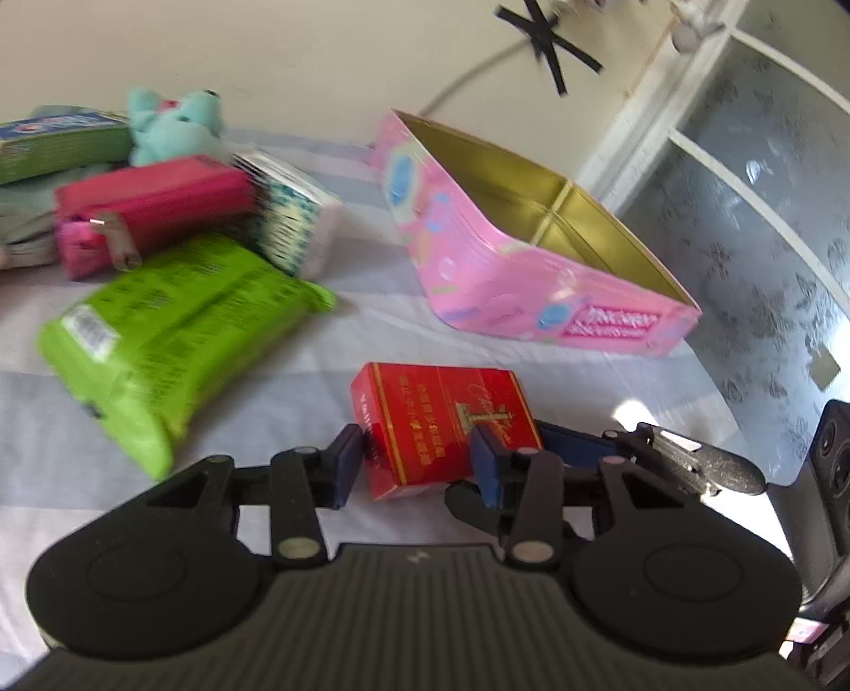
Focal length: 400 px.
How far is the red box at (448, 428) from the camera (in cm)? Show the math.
Physical size ~ 4.4 cm
Endpoints: (435, 365), (459, 479)
Apparent size = sqrt((459 - 435)**2 + (479 - 365)**2) = 116 px
Distance from the camera = focal length * physical size / apparent size = 400 * 4.4 / 116 = 15.2 cm
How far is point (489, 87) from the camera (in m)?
0.467
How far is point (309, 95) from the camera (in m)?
0.395
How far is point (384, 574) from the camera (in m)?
0.055
